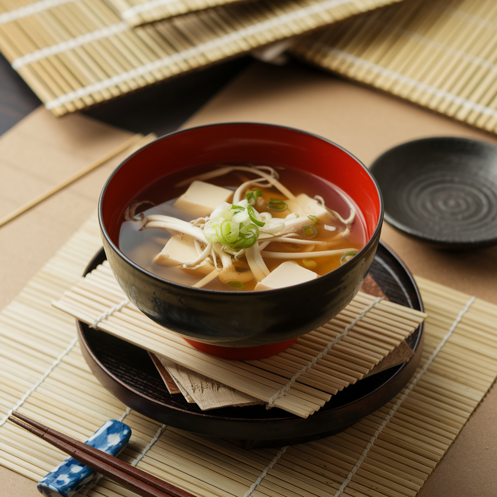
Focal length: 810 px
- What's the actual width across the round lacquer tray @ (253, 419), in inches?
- About 5 in.
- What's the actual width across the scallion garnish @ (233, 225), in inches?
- About 1 in.
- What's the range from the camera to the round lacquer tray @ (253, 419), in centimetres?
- About 34 cm.
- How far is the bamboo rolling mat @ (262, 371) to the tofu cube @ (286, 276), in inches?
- About 2 in.
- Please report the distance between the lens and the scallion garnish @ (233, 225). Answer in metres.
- About 0.34 m.
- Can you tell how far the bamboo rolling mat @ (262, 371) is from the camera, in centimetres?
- About 35 cm.
